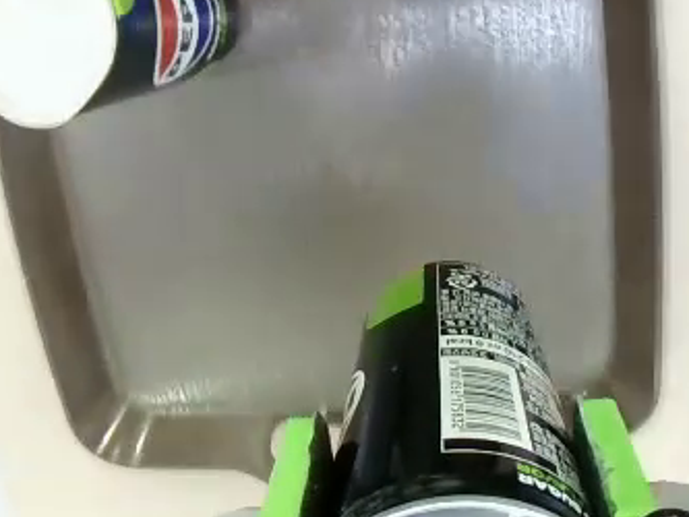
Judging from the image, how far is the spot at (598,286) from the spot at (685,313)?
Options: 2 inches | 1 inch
2 inches
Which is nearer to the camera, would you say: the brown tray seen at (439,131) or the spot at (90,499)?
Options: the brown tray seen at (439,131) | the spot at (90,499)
the brown tray seen at (439,131)
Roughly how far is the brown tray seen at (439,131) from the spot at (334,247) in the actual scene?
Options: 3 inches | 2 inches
3 inches
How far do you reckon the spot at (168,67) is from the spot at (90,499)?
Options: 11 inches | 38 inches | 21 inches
11 inches
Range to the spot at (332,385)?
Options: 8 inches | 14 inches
14 inches
